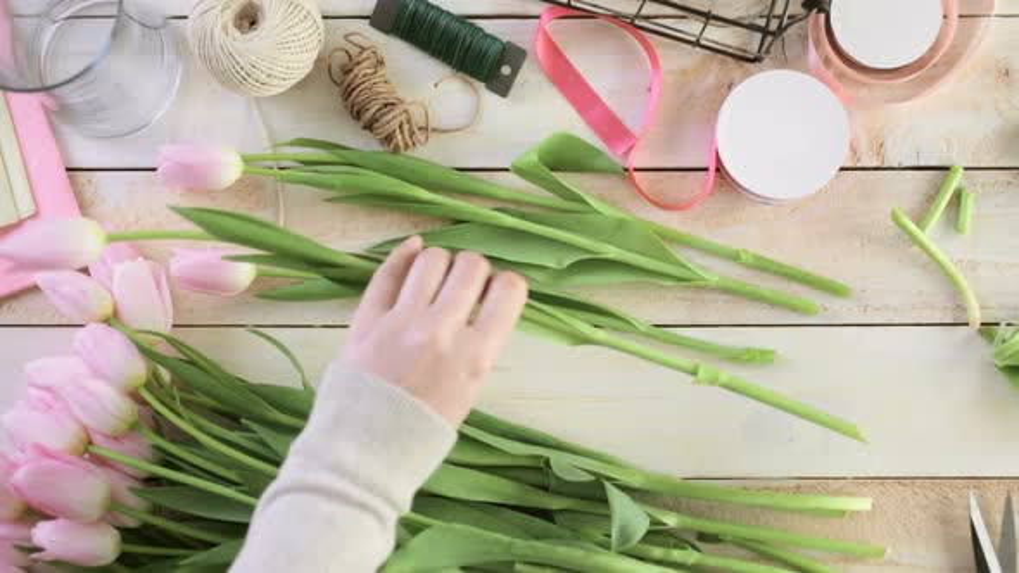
(1) What gripper opening do I need for the cut stem piece at x=942, y=264?
Solution: 0.8 cm
(2) Sanity check: how long is the cut stem piece at x=942, y=264 really?
Solution: 8.3 cm
(3) I need the length of the green tulip stem at x=574, y=206.
Solution: 36.0 cm
